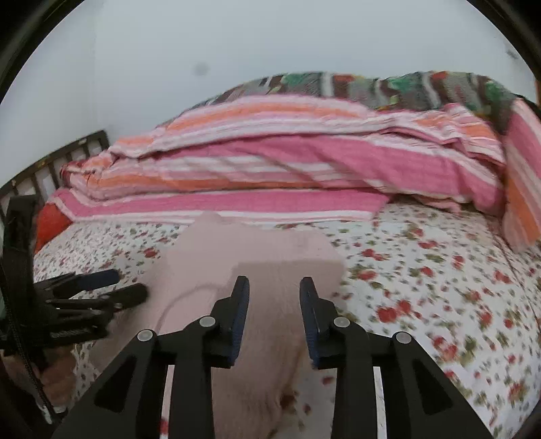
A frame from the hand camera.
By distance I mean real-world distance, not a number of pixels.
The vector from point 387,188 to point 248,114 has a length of 30.8 cm.
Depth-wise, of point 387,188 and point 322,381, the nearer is point 322,381.
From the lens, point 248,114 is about 37.4 cm away.
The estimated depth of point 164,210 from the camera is 44.5 cm.
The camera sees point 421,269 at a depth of 21.5 cm.
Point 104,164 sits 58.0 cm from the camera.
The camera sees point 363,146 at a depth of 31.9 cm.
